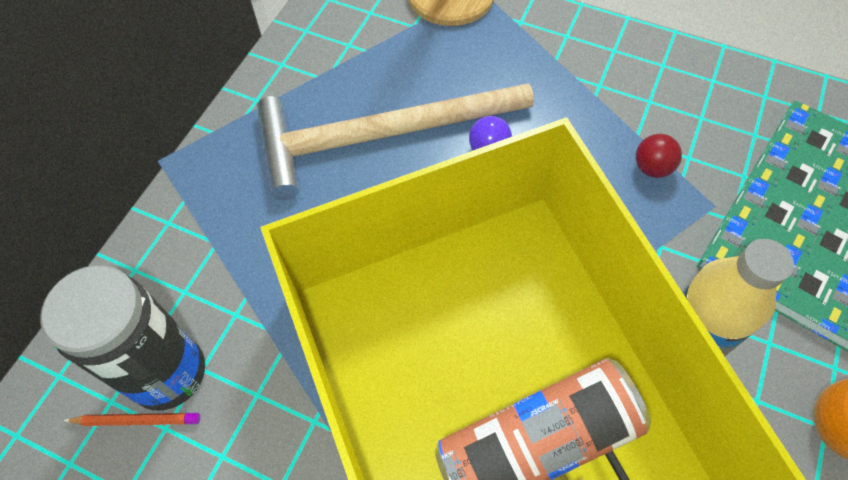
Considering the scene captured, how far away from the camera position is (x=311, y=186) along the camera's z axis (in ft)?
2.154

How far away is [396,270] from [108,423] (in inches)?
10.68

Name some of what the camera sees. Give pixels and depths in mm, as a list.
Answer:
- pencil (136, 419): 543 mm

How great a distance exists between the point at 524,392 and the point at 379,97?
0.345 m

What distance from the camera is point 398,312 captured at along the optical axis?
0.589m

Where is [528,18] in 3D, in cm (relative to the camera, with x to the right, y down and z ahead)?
(12.0, -25.4, 76.1)

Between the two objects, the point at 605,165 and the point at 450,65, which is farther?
the point at 450,65

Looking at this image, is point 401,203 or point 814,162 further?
point 814,162

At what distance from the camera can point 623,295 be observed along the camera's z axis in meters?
0.549

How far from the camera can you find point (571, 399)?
41.8 cm

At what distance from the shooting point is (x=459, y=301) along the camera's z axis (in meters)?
0.593

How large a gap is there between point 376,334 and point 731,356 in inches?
12.07

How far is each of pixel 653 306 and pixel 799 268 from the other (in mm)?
183

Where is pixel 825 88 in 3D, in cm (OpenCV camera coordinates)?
(42.8, -16.2, 70.7)

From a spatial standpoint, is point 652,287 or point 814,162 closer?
point 652,287

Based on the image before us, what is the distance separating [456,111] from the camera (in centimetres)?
67.0

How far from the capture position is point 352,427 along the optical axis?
0.542m

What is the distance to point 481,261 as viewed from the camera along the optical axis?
2.008 ft
